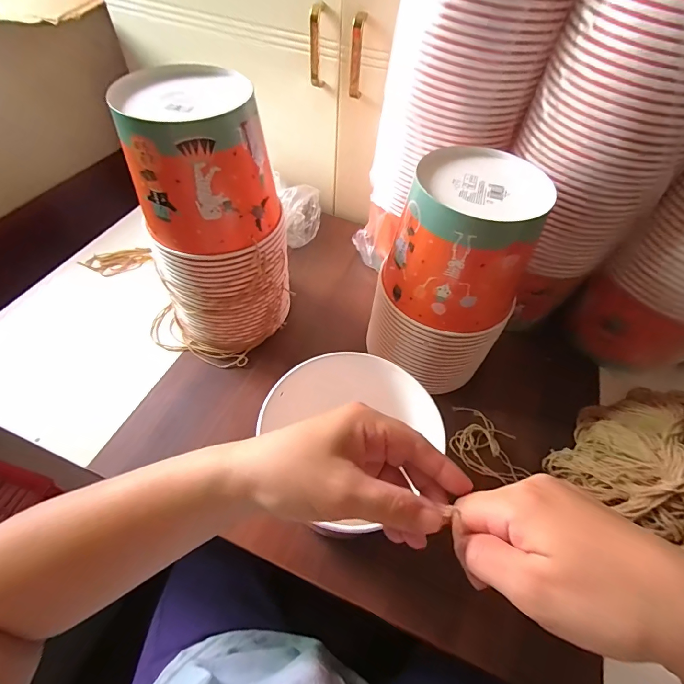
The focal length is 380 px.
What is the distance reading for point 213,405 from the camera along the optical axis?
1.648 ft

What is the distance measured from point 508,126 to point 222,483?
1.528 feet

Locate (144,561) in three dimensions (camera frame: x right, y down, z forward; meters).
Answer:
(-0.127, 0.141, 0.243)

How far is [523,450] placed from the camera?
0.471m

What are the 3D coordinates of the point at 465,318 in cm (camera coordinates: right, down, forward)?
(12.9, -2.4, 39.4)

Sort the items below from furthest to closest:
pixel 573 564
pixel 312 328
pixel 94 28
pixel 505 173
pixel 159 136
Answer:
1. pixel 94 28
2. pixel 312 328
3. pixel 505 173
4. pixel 159 136
5. pixel 573 564

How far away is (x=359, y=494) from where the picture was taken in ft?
0.651

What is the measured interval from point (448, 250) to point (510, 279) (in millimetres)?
75

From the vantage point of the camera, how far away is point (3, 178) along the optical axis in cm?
91.1

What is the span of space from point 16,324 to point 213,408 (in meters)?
0.335

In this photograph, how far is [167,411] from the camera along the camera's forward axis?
19.14 inches

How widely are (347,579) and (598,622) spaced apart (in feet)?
0.922

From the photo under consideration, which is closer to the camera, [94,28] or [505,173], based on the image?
[505,173]

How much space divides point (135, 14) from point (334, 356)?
90.6cm

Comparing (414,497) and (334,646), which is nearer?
(414,497)

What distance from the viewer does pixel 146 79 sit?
0.366 metres

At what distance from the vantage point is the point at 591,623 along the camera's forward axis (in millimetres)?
153

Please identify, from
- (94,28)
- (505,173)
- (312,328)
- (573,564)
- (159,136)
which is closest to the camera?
(573,564)

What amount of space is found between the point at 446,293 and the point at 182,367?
0.361m

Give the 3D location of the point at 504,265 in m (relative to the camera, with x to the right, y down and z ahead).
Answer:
(0.154, -0.072, 0.357)

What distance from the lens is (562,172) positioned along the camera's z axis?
15.35 inches

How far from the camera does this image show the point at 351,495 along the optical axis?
0.198 m

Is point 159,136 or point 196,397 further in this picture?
point 196,397
